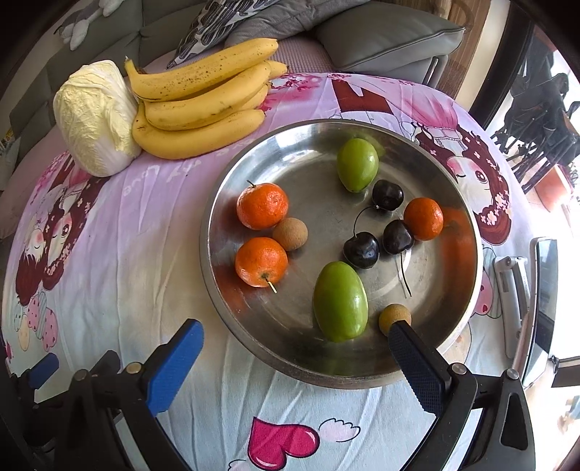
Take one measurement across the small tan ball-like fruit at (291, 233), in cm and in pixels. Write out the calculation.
Physical size ≈ 2.5 cm
Edges: (280, 222), (303, 245)
Apparent size = √((303 − 280)² + (245 − 222)²) = 33 px
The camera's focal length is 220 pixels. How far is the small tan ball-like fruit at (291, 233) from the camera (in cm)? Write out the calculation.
Depth = focal length × physical size ÷ apparent size = 220 × 2.5 ÷ 33 = 16.7 cm
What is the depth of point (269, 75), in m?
0.205
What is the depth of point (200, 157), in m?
0.228
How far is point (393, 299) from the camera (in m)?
0.165
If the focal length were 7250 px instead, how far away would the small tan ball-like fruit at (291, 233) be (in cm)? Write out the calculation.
Depth = focal length × physical size ÷ apparent size = 7250 × 2.5 ÷ 33 = 549.2 cm
